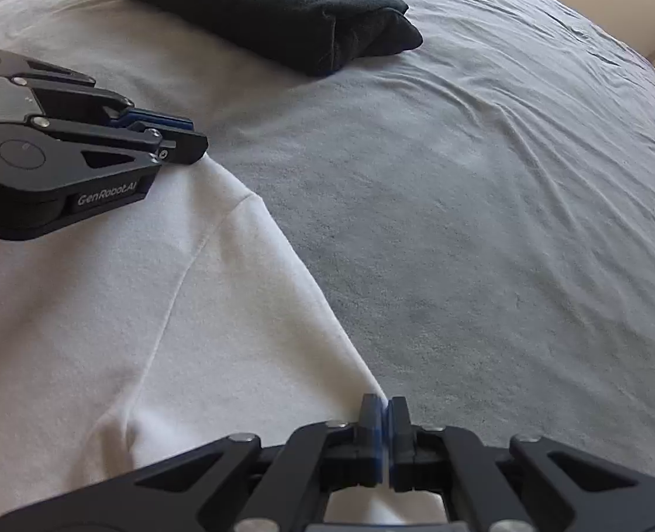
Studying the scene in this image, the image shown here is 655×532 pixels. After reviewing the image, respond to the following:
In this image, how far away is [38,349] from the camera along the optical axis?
147 mm

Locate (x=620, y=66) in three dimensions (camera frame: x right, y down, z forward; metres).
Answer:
(0.590, -0.439, 0.689)

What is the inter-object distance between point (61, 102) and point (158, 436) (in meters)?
0.151

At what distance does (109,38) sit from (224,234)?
0.236 m

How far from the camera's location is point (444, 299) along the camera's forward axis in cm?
21.4

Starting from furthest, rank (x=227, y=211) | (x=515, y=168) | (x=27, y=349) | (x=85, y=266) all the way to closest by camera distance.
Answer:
(x=515, y=168)
(x=227, y=211)
(x=85, y=266)
(x=27, y=349)

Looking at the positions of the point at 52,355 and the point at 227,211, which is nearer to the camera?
the point at 52,355

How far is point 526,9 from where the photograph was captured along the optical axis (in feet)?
2.269

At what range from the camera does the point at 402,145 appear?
27.8 cm

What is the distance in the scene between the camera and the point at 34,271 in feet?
0.544

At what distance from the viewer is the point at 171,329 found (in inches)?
6.56

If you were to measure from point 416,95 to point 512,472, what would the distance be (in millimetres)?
310

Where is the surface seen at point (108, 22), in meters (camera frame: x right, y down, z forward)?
(-0.196, -0.213, 0.301)

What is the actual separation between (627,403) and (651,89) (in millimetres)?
855

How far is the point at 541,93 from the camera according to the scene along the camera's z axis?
0.420 m

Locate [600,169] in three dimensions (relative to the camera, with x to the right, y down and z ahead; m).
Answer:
(0.261, -0.100, 0.356)

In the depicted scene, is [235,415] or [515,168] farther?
[515,168]

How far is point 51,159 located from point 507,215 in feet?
0.842

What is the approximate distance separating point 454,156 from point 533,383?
16.5 centimetres

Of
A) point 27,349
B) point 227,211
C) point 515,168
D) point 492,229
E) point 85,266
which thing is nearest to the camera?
point 27,349

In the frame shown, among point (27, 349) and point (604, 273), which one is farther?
point (604, 273)

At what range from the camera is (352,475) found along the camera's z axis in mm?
88

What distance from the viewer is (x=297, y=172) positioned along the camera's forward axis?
9.45 inches
